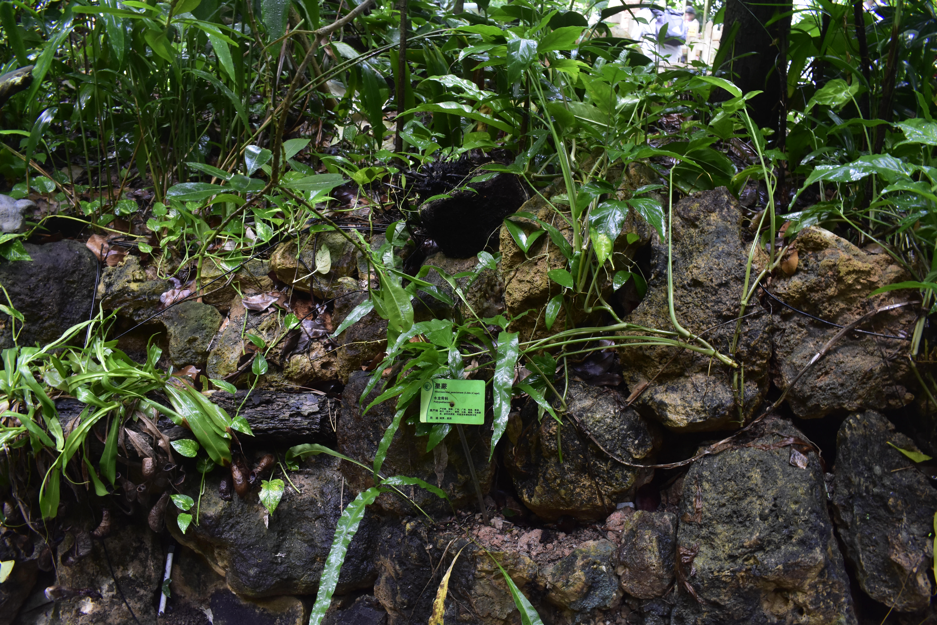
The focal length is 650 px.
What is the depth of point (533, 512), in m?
1.191
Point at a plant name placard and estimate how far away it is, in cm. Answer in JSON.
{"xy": [452, 401], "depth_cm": 104.7}
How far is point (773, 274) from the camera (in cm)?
115.5
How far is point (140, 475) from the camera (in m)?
1.251
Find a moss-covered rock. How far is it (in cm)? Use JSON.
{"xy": [701, 313], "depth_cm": 112.6}
